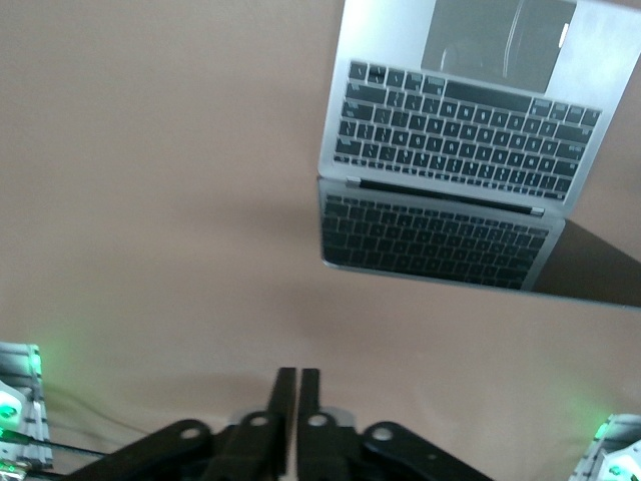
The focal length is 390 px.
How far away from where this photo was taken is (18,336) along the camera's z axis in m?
0.482

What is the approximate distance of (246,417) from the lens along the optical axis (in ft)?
0.393

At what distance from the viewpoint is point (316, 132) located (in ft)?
1.332

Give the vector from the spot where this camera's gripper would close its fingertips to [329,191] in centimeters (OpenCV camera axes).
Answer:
(1.6, -11.4, 21.7)

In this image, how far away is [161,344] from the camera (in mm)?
494

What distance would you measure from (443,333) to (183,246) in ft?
1.125

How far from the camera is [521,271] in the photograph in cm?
27.9

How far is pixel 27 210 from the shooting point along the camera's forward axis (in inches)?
16.60

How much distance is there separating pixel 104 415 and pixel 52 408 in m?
0.069

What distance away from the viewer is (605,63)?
39.0 cm

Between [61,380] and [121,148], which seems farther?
[61,380]

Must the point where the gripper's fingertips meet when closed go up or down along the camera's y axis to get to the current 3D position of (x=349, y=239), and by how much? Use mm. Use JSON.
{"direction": "up", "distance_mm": 66}

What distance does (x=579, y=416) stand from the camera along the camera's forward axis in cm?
58.1

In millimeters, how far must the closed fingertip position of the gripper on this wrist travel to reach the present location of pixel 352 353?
361

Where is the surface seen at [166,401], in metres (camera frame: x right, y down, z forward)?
(-0.215, 0.214, 0.529)

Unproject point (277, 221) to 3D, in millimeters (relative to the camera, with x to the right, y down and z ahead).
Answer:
(-52, -26, 441)

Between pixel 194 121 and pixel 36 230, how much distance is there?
0.222m

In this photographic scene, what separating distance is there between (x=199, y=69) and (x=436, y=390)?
496mm

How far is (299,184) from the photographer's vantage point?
0.426 metres

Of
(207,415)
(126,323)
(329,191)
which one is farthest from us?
(207,415)

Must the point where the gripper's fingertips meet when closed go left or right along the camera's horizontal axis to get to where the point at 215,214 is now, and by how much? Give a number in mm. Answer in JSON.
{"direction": "left", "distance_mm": 110}

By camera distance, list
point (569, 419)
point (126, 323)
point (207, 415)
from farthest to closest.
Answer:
point (569, 419) > point (207, 415) > point (126, 323)

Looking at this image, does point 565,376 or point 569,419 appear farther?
point 569,419

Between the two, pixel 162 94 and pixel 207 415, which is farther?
pixel 207 415

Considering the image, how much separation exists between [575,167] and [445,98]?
174 mm

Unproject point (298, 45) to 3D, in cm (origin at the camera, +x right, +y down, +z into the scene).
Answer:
(-2.4, -19.3, 37.5)

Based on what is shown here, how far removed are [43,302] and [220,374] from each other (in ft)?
0.761
